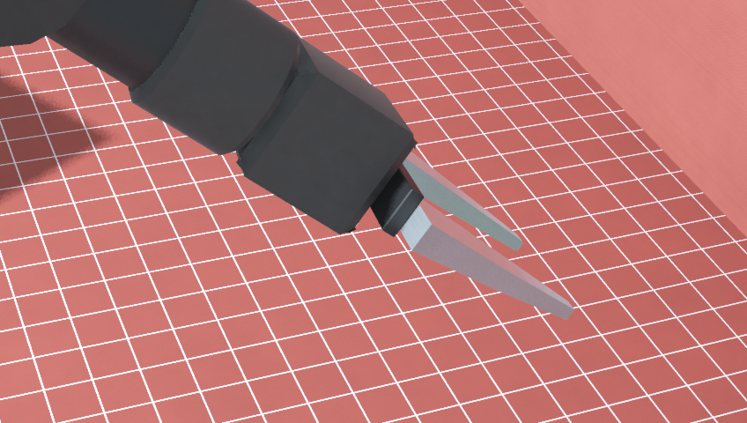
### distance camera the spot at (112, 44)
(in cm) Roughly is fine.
48 centimetres

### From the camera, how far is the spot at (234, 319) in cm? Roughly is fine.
83 centimetres

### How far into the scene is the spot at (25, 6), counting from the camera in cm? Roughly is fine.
46 centimetres

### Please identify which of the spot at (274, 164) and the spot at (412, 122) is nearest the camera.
the spot at (274, 164)

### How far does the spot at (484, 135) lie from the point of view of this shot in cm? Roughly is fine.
100 centimetres

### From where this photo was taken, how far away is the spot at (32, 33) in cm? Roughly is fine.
47 centimetres

